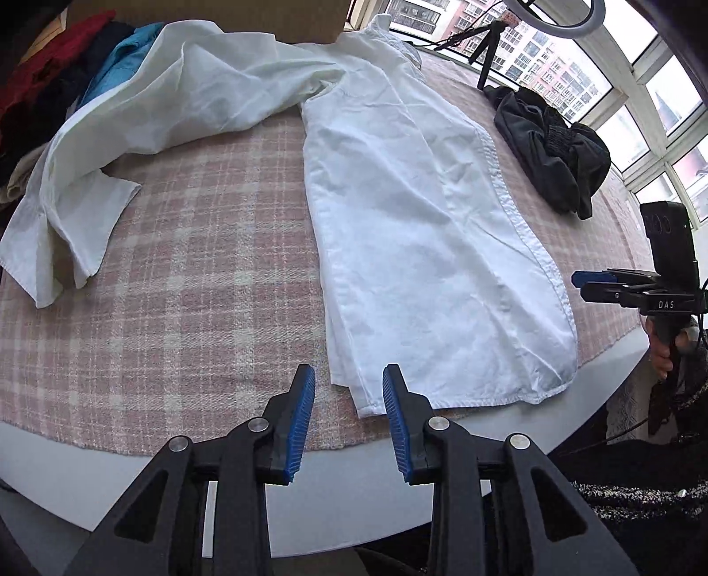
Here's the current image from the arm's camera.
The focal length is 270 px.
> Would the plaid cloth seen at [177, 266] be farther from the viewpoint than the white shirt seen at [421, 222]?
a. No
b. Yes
a.
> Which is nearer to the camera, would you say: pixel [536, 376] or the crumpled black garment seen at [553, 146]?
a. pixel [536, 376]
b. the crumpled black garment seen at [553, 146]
a.
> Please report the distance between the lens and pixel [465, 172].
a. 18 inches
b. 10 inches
b.
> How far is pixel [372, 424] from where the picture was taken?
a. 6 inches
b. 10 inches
a.
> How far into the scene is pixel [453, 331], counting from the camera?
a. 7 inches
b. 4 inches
a.
